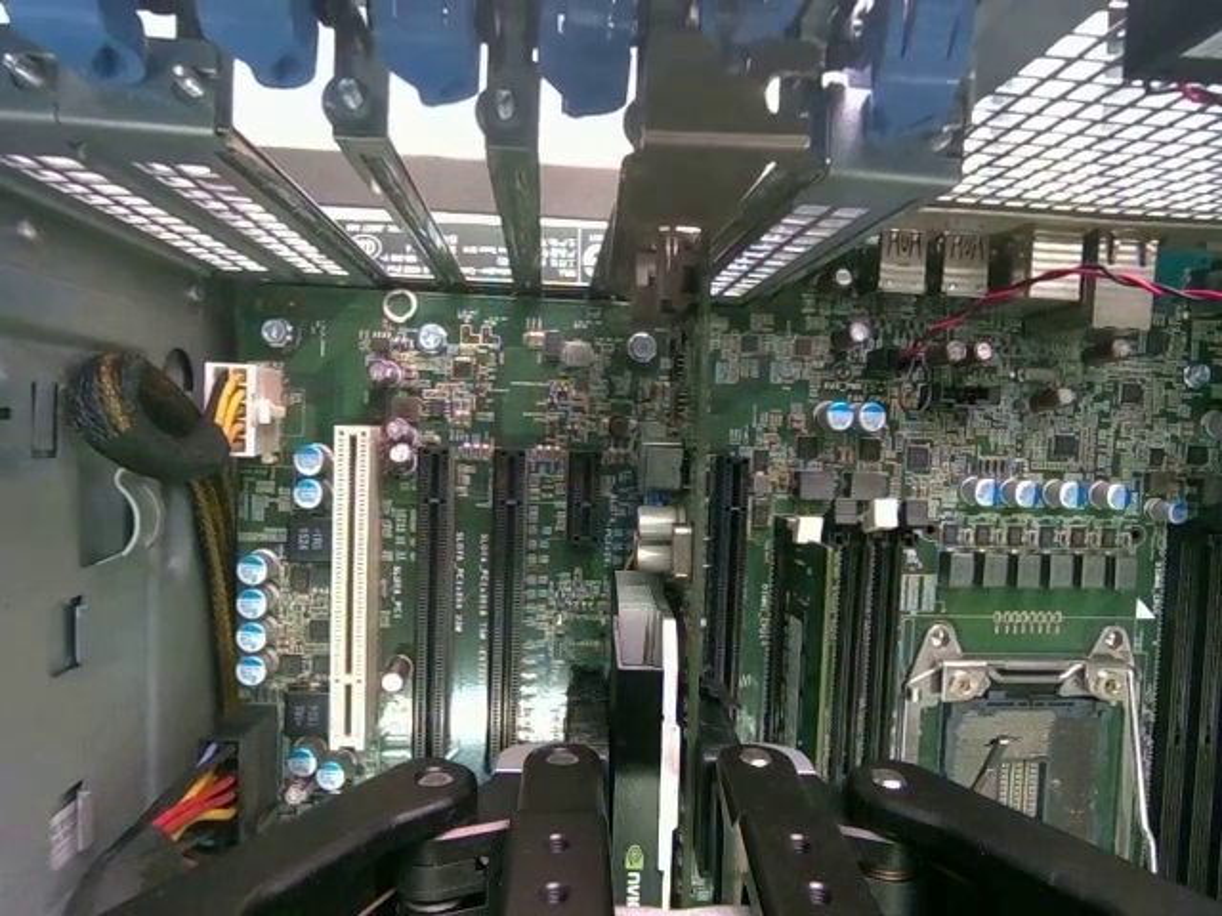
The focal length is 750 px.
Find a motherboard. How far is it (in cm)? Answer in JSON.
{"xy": [898, 525], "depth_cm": 20.3}
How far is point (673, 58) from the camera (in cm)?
9.9
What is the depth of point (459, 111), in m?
0.10
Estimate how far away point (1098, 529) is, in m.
0.23
